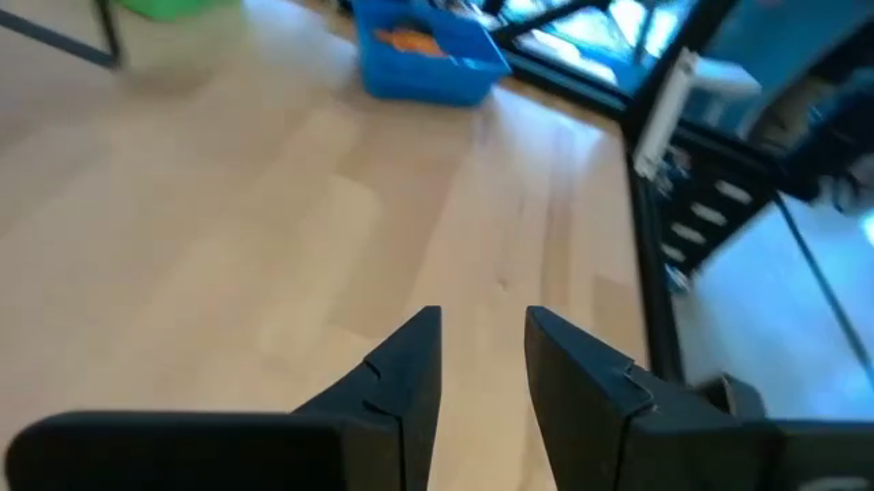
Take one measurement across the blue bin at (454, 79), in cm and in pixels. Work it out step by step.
Actual size ≈ 15.5 cm
Edge pixels: (360, 47), (506, 61)
Size in pixels = √((506 − 360)² + (61 − 47)²) = 147 px
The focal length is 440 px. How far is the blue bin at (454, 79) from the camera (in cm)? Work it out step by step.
Distance from the camera = focal length × actual size / size in pixels = 440 × 15.5 / 147 = 46.4 cm
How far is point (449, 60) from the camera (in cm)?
43.2
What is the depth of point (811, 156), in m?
0.575
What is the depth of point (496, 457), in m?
0.255
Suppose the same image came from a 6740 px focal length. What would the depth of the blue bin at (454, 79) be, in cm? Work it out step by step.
Distance from the camera = focal length × actual size / size in pixels = 6740 × 15.5 / 147 = 710.7 cm
